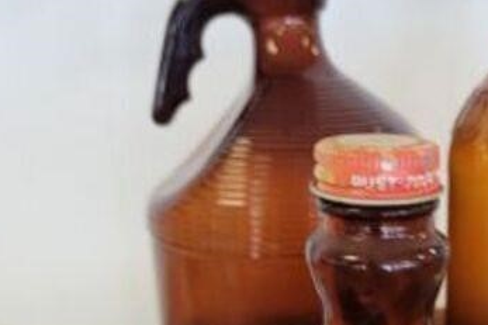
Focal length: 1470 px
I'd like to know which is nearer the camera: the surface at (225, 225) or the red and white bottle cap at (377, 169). The red and white bottle cap at (377, 169)
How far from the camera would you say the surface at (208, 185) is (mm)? 680 millimeters
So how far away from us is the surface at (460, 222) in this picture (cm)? 68.5 centimeters
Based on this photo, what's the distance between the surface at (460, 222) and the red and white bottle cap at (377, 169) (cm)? 22.2 centimeters
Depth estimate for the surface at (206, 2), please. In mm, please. 682 millimeters
